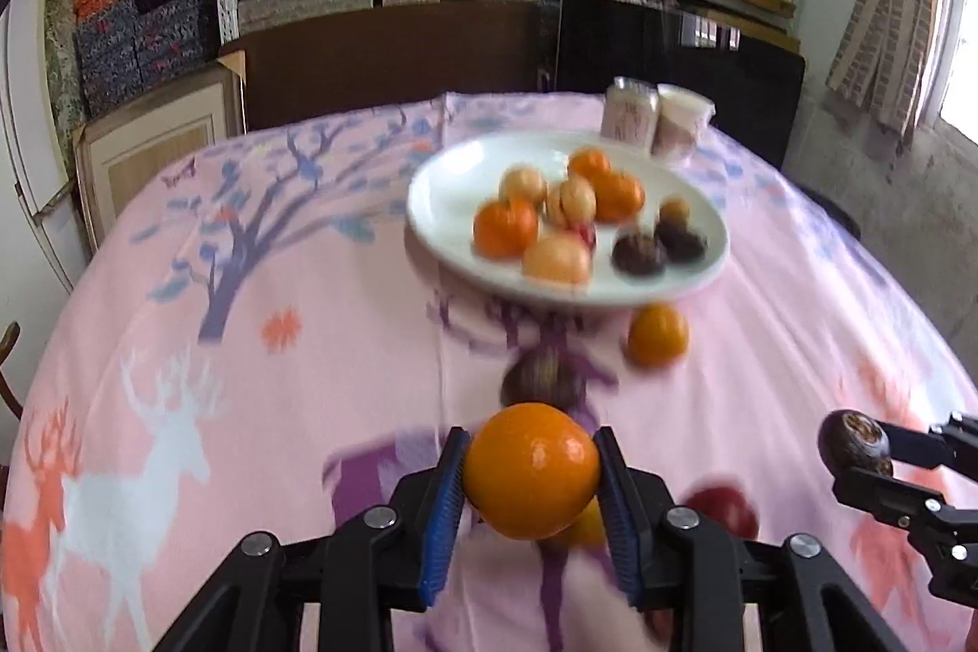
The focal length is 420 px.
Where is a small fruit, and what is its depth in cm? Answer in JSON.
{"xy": [529, 479], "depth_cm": 9.4}
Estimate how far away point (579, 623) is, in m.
0.146
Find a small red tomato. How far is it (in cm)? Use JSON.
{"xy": [722, 504], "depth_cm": 15.6}
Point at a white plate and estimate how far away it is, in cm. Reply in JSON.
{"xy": [451, 186], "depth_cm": 33.7}
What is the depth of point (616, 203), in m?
0.316
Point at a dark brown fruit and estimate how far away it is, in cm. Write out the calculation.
Location: (638, 256)
Edges: (613, 248), (665, 261)
Size in pixels = sqrt((665 - 613)**2 + (261 - 248)**2) = 54 px
Real size ~ 3.7 cm
Distance = focal length * real size / size in pixels = 420 * 3.7 / 54 = 28.8 cm
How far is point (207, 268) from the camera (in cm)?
26.9
